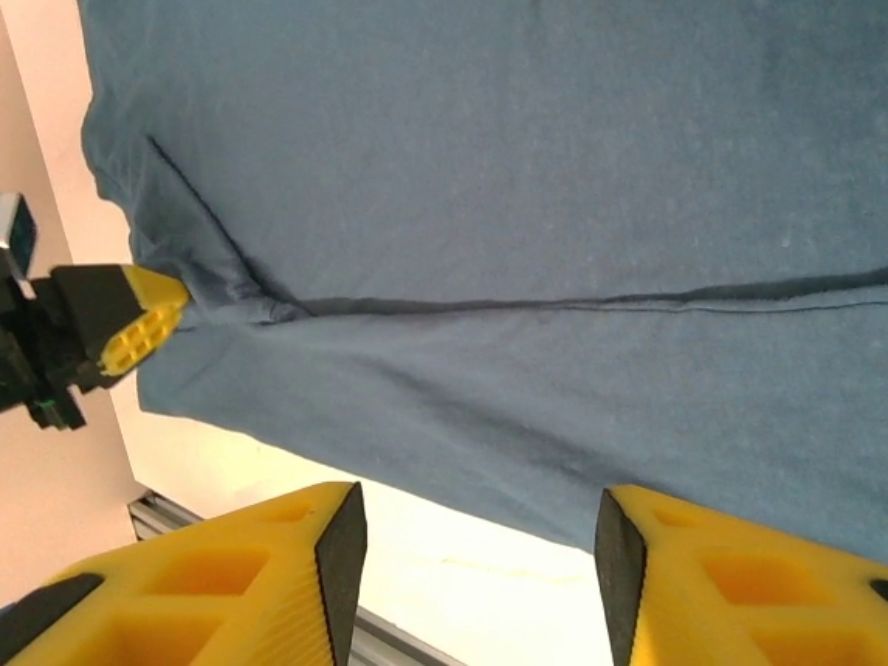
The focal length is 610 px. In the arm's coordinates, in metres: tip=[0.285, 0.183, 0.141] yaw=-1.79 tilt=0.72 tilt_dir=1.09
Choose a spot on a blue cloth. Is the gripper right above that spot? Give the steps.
Blue cloth: at (569, 155)
Going straight down, the gripper lands at: (752, 312)
Gap right in the picture ≈ -0.067 m
Gap up in the picture ≈ 0.043 m
Picture right, in the arm's axes = (cos(yaw), sin(yaw)) = (cos(-1.79), sin(-1.79)) = (-0.217, -0.976)
Picture up, in the arm's axes = (-sin(yaw), cos(yaw)) = (0.976, -0.217)
Move = gap right × picture right + gap up × picture up = -0.067 × (-0.217, -0.976) + 0.043 × (0.976, -0.217) = (0.057, 0.056) m
Target = tip + move = (0.285, 0.183) + (0.057, 0.056) = (0.342, 0.239) m
Length of the move = √(0.057² + 0.056²) = 0.080 m
Lined up (within 0.02 m)? 0.080 ≥ 0.02, so no
